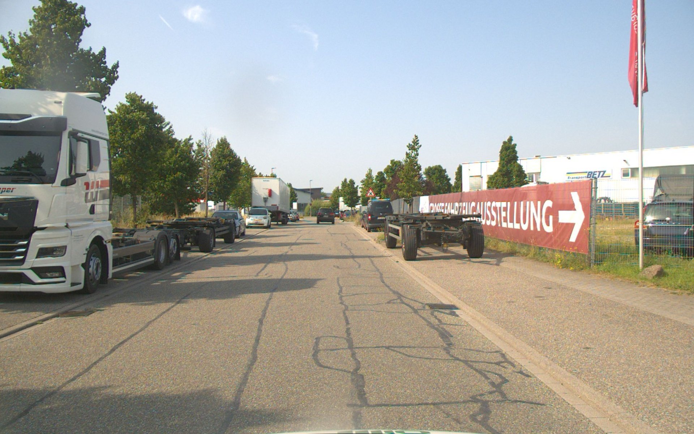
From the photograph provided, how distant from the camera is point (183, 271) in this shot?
1619cm

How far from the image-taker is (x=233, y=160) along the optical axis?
44.3 meters

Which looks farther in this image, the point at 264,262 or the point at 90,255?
the point at 264,262

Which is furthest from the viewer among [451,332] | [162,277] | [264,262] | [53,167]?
[264,262]

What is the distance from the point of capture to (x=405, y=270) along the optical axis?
15272 mm

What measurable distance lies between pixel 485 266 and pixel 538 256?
216 cm

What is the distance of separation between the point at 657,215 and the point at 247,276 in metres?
9.40

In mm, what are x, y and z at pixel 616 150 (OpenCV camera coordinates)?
(32890, -7486, 72757)

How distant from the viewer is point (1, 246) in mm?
9922

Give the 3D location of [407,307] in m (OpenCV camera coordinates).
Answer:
(0.91, 1.47, 9.59)

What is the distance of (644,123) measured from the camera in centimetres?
1266

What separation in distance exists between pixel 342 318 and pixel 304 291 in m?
2.89

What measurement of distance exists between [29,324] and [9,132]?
345 centimetres

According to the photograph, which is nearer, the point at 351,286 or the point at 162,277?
the point at 351,286

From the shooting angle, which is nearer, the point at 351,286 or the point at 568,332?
the point at 568,332

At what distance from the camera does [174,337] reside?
7463 millimetres

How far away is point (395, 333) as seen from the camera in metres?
7.51

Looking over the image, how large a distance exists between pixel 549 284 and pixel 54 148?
9.44 meters

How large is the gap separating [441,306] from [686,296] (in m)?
3.94

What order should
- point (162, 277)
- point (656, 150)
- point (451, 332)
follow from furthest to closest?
1. point (656, 150)
2. point (162, 277)
3. point (451, 332)

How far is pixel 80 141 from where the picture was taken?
10.7 meters

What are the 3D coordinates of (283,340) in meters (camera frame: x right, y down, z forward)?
(-0.85, 1.48, 7.18)

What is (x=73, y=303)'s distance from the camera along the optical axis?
10391 mm
